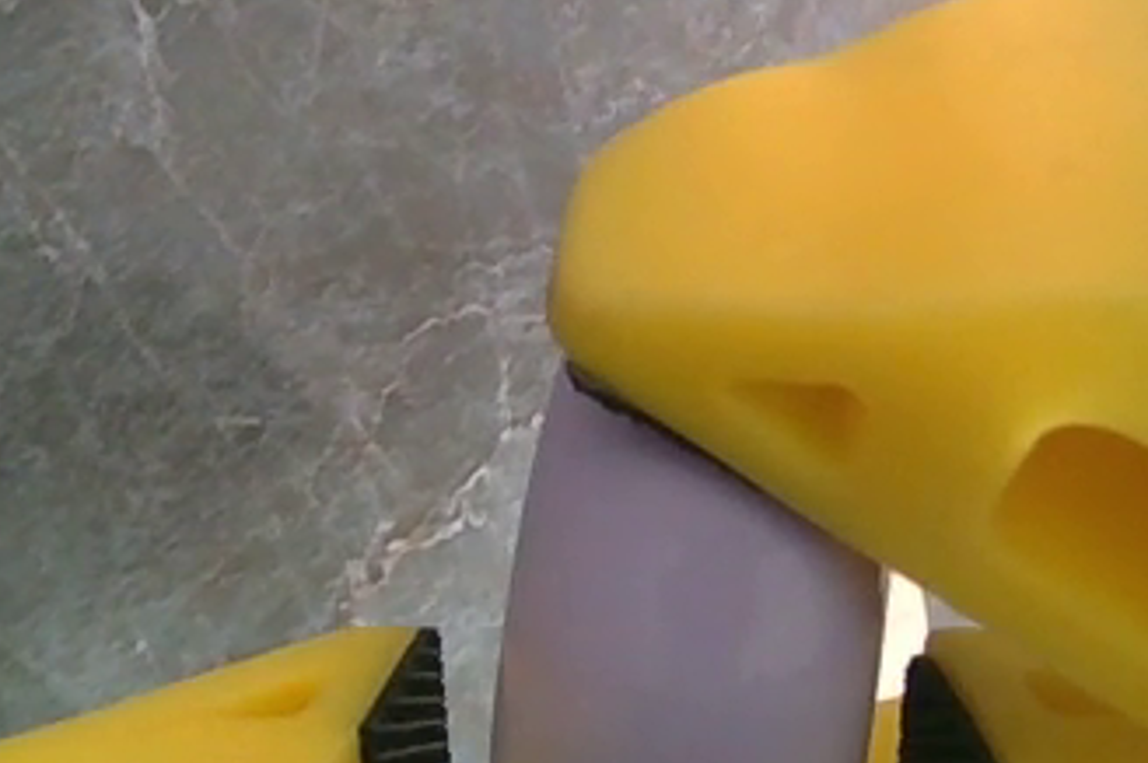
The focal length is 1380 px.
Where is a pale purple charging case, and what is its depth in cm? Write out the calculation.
Pixel: (691, 649)
Opposite edges: (497, 683), (864, 732)
Span in pixels = sqrt((864 - 497)**2 + (732 - 683)**2) = 370 px
Real span ~ 1.9 cm
Depth = focal length * real span / span in pixels = 1380 * 1.9 / 370 = 7.1 cm
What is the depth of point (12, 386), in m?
0.10
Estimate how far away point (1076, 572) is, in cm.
6.1
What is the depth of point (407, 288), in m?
0.15
